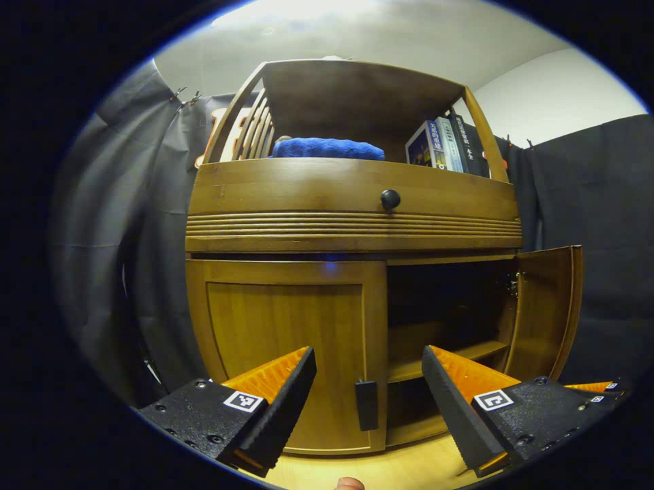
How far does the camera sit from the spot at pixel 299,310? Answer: The spot at pixel 299,310 is at a depth of 26.9 centimetres.
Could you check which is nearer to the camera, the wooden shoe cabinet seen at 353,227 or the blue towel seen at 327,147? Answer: When the wooden shoe cabinet seen at 353,227 and the blue towel seen at 327,147 are compared by distance to the camera, the closer is the wooden shoe cabinet.
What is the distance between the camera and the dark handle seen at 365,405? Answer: The depth of the dark handle seen at 365,405 is 25.1 centimetres.
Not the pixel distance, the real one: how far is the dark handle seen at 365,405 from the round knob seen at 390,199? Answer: Going straight from the dark handle seen at 365,405 to the round knob seen at 390,199 covers 35.5 centimetres.
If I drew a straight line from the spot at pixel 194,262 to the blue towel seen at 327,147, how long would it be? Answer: The straight-line distance between the spot at pixel 194,262 and the blue towel seen at 327,147 is 27.7 centimetres.
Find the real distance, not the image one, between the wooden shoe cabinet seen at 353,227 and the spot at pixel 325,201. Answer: The direct distance between the wooden shoe cabinet seen at 353,227 and the spot at pixel 325,201 works out to 5.2 centimetres.
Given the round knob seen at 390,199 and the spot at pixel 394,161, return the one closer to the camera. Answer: Between the round knob seen at 390,199 and the spot at pixel 394,161, the one that comes first in depth is the round knob seen at 390,199.
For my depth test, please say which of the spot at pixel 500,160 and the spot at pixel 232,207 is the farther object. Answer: In this photo, of the spot at pixel 500,160 and the spot at pixel 232,207, the more distant one is the spot at pixel 500,160.
